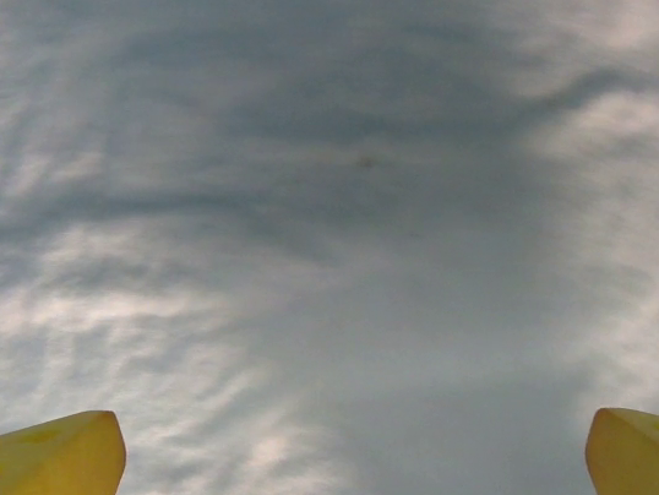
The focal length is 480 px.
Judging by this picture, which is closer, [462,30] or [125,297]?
[462,30]

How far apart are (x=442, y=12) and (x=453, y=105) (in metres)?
0.026

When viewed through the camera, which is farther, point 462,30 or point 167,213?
point 167,213

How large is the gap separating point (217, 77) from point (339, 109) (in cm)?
4.0

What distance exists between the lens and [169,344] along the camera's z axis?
6.61 inches

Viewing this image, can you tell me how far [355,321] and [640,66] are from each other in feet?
0.365

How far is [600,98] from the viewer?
13.4 cm

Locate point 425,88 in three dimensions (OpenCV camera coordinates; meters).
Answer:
(0.029, -0.047, 0.142)

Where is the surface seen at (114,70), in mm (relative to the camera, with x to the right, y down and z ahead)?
(-69, -57, 157)

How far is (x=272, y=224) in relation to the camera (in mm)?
156

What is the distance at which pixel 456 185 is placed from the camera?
5.68 inches

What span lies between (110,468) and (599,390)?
138 mm

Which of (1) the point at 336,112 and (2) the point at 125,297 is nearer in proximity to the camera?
(1) the point at 336,112

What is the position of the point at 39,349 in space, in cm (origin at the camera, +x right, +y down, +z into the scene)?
(-10.6, 3.7, 17.7)

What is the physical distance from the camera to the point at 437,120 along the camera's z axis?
0.468 feet

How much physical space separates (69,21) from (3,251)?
0.271ft

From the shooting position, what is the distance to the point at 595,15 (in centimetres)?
13.1

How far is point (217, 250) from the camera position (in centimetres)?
16.0

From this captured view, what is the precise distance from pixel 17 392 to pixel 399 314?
14.6 cm

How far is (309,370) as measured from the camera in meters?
0.161

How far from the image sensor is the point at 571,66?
13.4 centimetres
